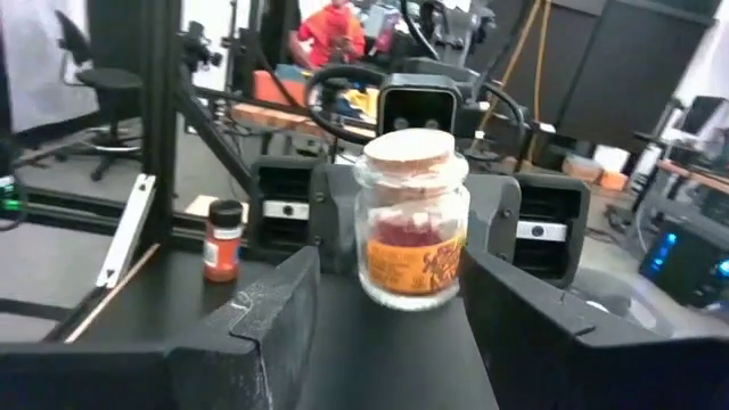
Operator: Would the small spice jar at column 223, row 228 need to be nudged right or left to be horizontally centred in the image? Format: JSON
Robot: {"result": "right"}
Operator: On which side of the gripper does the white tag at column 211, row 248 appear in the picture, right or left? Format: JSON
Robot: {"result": "left"}
